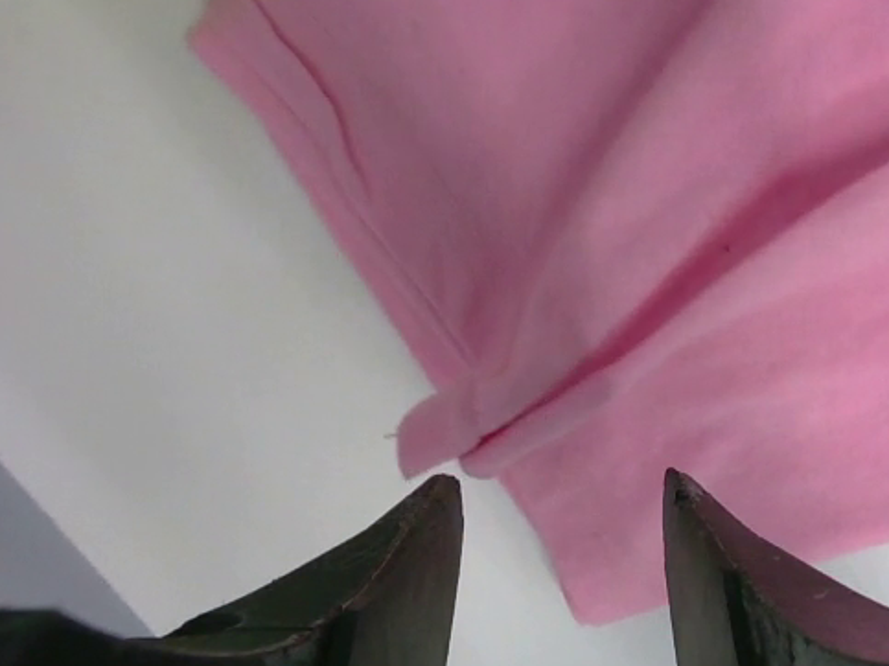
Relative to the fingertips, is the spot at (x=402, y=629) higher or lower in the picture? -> Lower
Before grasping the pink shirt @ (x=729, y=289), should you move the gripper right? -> Yep
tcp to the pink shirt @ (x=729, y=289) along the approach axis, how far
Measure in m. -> 0.056 meters
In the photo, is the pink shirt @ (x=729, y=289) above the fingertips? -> Yep
